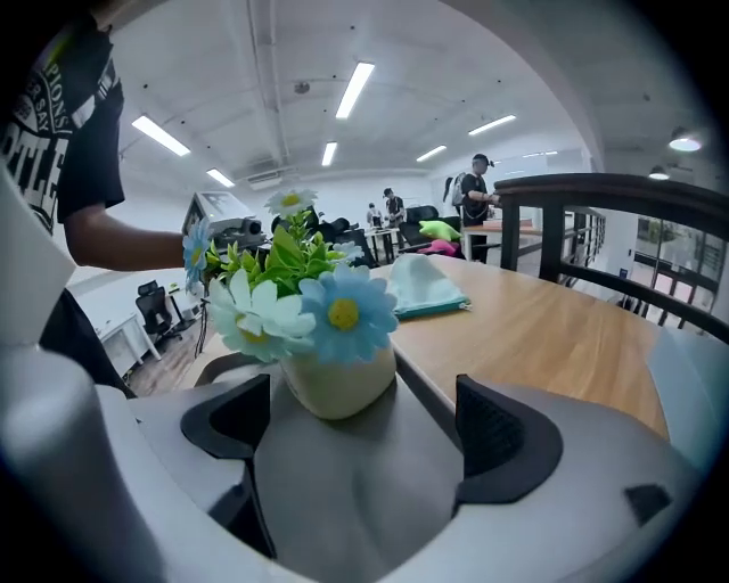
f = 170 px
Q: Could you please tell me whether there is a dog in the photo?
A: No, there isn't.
Q: Estimate the extra distance from the camera to the spot at pixel [328, 146] compared with the pot at [338, 383].
A: 293.4 cm
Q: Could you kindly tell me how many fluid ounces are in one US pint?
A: 16 US fluid ounces
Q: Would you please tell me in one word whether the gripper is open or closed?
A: Open
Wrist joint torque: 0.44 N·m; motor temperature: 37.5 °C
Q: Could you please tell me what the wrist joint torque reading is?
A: 0.44 N·m
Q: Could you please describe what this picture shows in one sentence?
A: A gripper's jaws are around a small white pot of blue and white daisy-like flowers beside a wooden table, in a bright office with several people.
Q: What's the range from the camera to the spot at pixel [459, 345]?
A: 20.6 cm
